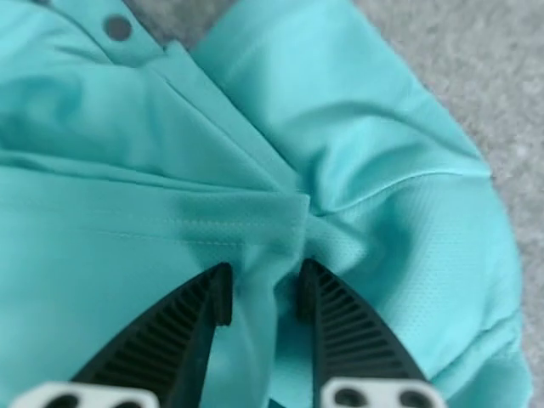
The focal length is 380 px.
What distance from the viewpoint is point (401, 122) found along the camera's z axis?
0.432 ft

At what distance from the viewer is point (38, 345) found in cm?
12.7

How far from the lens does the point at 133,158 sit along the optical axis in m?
0.14

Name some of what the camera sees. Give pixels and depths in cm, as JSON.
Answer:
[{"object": "grey table", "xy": [476, 60], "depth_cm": 14.6}]

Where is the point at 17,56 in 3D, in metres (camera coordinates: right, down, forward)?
(-0.092, -0.052, 0.135)

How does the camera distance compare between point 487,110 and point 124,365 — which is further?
point 487,110

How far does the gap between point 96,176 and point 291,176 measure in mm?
68

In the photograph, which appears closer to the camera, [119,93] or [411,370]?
[411,370]

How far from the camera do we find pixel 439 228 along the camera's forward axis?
123 mm

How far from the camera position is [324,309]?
0.329 ft

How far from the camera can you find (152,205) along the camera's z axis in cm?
13.3

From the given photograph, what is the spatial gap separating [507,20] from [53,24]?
16.9 centimetres

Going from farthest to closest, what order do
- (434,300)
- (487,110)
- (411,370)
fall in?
(487,110) → (434,300) → (411,370)

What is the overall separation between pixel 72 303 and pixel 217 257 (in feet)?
0.17

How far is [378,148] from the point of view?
13.1 centimetres

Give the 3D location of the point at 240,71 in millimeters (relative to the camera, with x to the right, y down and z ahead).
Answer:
(-13, -47, 135)

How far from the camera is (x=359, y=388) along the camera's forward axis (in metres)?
0.07

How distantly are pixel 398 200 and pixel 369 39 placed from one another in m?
0.06
